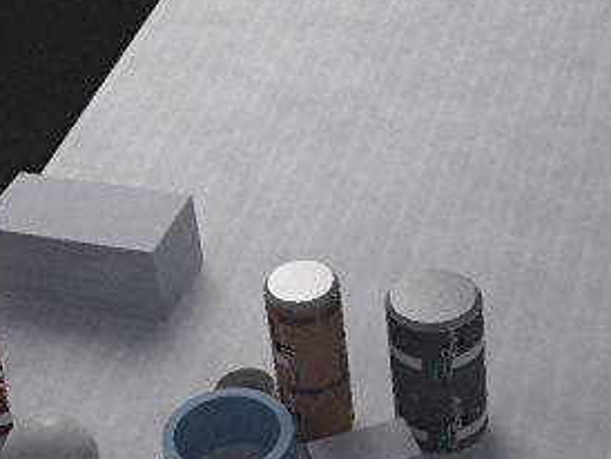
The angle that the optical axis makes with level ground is 36°.
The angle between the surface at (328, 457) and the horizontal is 1°.
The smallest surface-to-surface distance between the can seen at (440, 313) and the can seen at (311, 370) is 3 cm.
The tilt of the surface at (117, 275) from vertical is 0°.
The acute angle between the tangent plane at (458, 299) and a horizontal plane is 1°.
